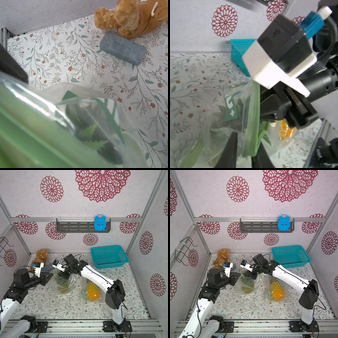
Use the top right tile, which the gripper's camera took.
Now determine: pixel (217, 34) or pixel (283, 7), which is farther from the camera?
pixel (283, 7)
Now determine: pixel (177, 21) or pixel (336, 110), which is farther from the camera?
pixel (336, 110)
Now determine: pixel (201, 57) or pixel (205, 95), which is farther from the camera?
pixel (201, 57)
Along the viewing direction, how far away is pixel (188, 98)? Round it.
~0.35 m
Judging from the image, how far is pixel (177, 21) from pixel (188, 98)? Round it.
~0.33 m
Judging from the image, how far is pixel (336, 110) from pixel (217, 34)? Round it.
~0.90 m
